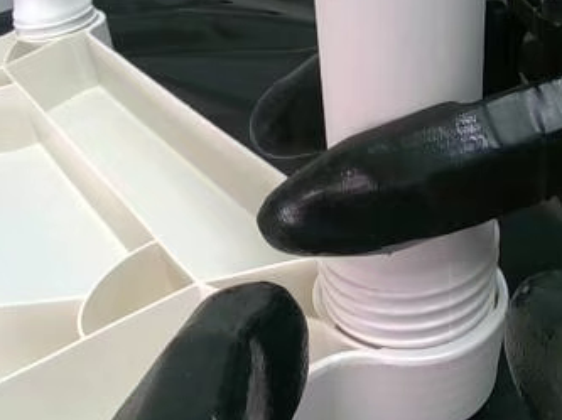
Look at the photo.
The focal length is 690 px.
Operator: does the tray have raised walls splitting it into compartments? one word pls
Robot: Yes
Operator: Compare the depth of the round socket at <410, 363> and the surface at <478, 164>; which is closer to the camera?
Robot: the surface at <478, 164>
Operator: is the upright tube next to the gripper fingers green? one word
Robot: No
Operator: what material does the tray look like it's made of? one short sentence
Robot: It looks like it's made of moulded plastic.
